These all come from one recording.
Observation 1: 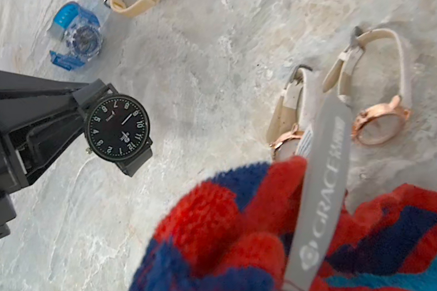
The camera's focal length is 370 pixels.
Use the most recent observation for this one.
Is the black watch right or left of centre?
Left
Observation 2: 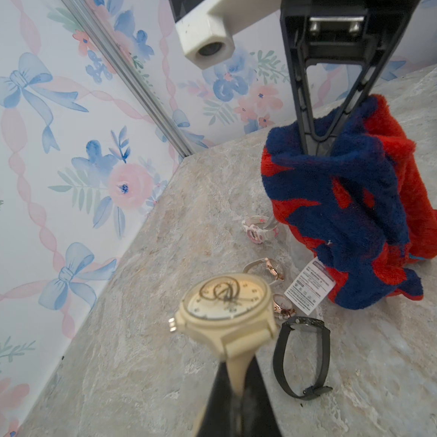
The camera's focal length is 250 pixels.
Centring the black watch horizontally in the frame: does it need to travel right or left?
Left
